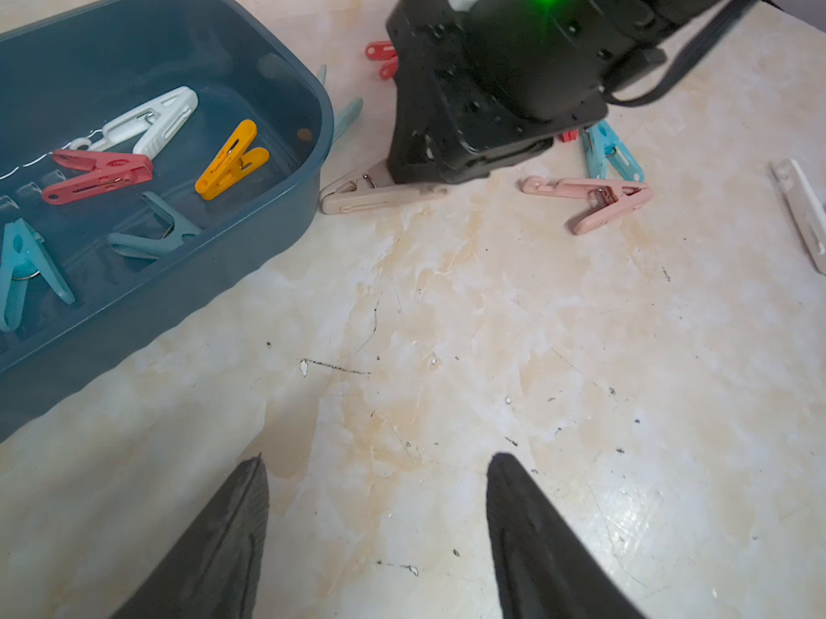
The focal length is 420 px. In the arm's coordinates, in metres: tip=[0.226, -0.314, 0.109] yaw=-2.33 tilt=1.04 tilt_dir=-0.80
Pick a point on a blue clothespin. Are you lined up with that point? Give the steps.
Blue clothespin: pixel (28, 263)
Where the gripper would land if lowered vertically: (355, 509)
Gap right in the image ≈ -0.167 m
Gap up in the image ≈ 0.101 m
Image right, in the arm's axes = (cos(yaw), sin(yaw)) = (cos(-2.33), sin(-2.33)) = (-0.688, -0.725)
Image up, in the arm's axes = (-sin(yaw), cos(yaw)) = (0.725, -0.688)
Move = gap right × image right + gap up × image up = -0.167 × (-0.688, -0.725) + 0.101 × (0.725, -0.688) = (0.188, 0.052) m
New position = tip + move = (0.226, -0.314) + (0.188, 0.052) = (0.414, -0.262) m
Length of the move = √(0.188² + 0.052²) = 0.195 m
Lined up (within 0.02 m)? 0.195 ≥ 0.02, so no
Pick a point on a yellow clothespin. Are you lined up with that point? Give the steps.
Yellow clothespin: pixel (231, 167)
Where the gripper would land if lowered vertically: (355, 509)
Gap right in the image ≈ -0.074 m
Gap up in the image ≈ 0.161 m
Image right, in the arm's axes = (cos(yaw), sin(yaw)) = (cos(-2.33), sin(-2.33)) = (-0.688, -0.725)
Image up, in the arm's axes = (-sin(yaw), cos(yaw)) = (0.725, -0.688)
Move = gap right × image right + gap up × image up = -0.074 × (-0.688, -0.725) + 0.161 × (0.725, -0.688) = (0.168, -0.057) m
New position = tip + move = (0.226, -0.314) + (0.168, -0.057) = (0.394, -0.371) m
Length of the move = √(0.168² + (-0.057)²) = 0.177 m
Lined up (within 0.02 m)? 0.177 ≥ 0.02, so no
